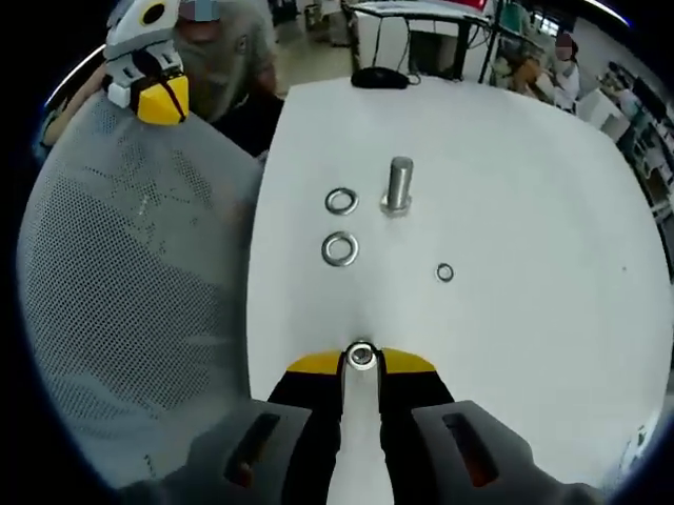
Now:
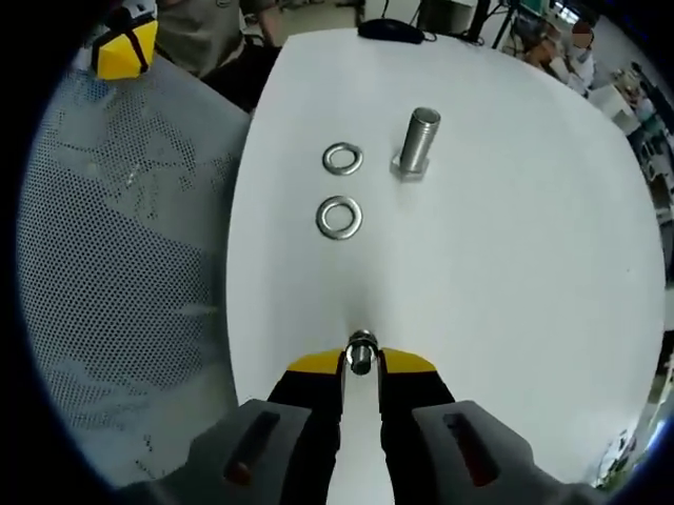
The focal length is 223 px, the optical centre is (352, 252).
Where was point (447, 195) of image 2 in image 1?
[429, 224]
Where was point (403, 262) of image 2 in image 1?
[394, 282]
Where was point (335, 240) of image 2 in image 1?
[338, 267]
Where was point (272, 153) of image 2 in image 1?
[283, 198]
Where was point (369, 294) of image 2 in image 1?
[367, 309]
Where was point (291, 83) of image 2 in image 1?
[295, 135]
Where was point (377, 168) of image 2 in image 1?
[370, 207]
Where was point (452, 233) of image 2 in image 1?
[435, 254]
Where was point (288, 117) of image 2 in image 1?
[294, 166]
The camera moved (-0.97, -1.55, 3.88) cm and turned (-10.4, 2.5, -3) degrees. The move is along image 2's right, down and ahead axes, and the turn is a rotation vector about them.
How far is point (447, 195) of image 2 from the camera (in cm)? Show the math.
Same point in image 1: (429, 224)
Lens distortion: too large to triangulate
Depth ≈ 17.8 cm
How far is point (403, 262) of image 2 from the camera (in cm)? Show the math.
Same point in image 1: (394, 282)
Lens distortion: small
Without the rotation = (394, 282) rotated by (10.4, -2.5, 3) degrees = (383, 243)
Parallax in x = 383 - 403 = -20 px
Pixels from centre = 383 - 352 = 31 px
Depth = (focal length * move right - pixels from centre * move ahead) / parallax = (223 * (-0.97) - 31 * 3.88) / (-20) = (-216.31 - 120.28) / (-20) = -336.59 / (-20) = 16.8 cm
